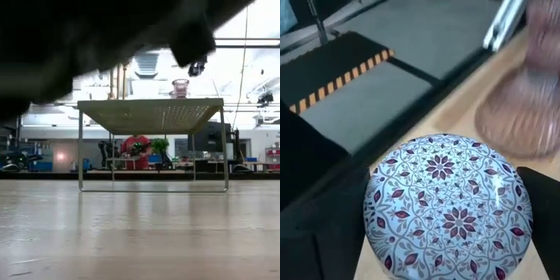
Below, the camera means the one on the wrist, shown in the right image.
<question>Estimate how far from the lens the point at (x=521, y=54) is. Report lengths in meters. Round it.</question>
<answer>0.26 meters</answer>
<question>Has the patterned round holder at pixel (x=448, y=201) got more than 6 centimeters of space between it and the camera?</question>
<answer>yes</answer>
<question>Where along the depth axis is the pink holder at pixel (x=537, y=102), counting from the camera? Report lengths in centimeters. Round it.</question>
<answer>16 centimeters</answer>
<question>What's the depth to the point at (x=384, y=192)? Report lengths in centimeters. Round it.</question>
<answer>9 centimeters</answer>
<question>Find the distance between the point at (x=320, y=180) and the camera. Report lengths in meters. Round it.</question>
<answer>0.17 meters</answer>
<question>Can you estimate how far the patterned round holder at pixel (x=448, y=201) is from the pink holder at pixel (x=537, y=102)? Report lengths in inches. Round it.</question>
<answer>4 inches</answer>
